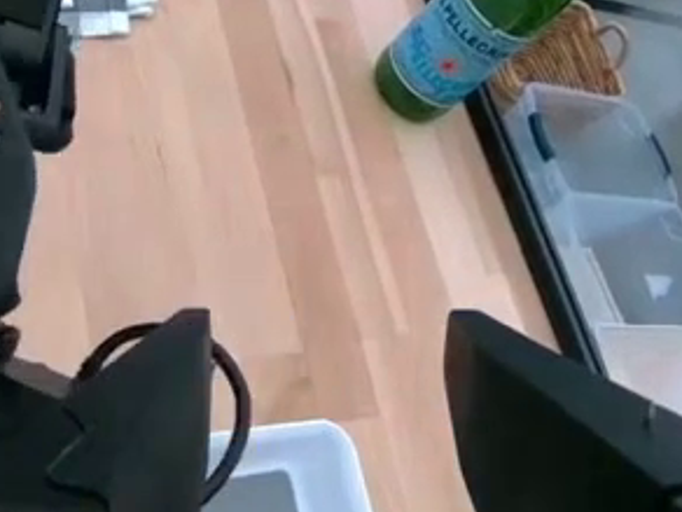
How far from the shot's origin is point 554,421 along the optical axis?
80mm

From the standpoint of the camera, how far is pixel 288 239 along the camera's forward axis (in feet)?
1.76

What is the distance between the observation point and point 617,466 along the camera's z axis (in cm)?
6.9

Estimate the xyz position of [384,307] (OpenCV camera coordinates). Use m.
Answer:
(0.029, 0.036, 0.556)

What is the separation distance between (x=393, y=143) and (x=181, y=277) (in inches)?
9.56

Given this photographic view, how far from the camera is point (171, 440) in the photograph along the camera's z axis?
7.9 cm

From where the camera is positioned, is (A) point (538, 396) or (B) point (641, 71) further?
(B) point (641, 71)

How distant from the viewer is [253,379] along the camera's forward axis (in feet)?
1.55

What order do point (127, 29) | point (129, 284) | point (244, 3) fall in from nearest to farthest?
point (129, 284)
point (127, 29)
point (244, 3)

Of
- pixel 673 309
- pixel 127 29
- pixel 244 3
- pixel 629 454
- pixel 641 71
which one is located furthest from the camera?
pixel 641 71

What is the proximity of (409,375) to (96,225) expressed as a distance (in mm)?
237

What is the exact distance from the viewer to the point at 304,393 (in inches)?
19.23

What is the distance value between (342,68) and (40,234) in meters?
0.31

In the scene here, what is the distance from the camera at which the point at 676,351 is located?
180.4cm

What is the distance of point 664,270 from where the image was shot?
2118 mm

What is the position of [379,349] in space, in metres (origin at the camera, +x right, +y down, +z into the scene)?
(0.025, 0.064, 0.537)

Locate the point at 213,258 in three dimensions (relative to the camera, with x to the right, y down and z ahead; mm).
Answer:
(-84, 1, 494)

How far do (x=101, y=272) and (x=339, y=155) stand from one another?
0.23 m

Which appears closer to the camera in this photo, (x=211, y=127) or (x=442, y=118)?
(x=211, y=127)

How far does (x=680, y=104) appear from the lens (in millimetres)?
3085

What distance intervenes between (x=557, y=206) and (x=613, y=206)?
0.621 feet

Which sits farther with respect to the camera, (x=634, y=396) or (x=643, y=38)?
(x=643, y=38)

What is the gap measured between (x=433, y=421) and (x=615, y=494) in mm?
476
